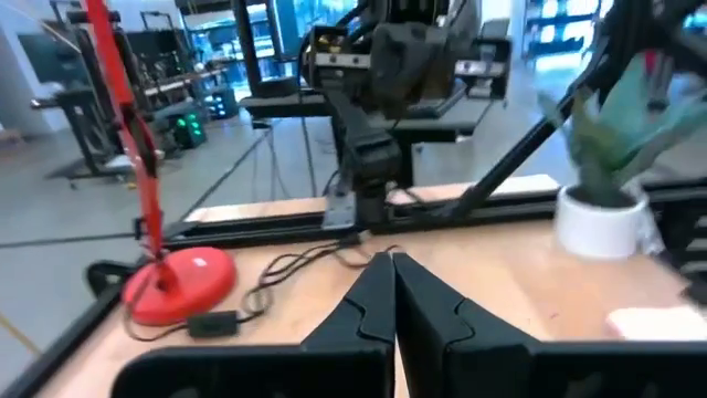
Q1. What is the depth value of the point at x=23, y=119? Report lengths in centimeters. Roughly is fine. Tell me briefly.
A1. From the lens, the point at x=23, y=119 is about 462 centimeters away.

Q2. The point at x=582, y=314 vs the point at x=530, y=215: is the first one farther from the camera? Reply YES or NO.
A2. NO

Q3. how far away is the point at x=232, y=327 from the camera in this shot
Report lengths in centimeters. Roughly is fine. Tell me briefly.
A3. The point at x=232, y=327 has a depth from the camera of 42 centimeters.

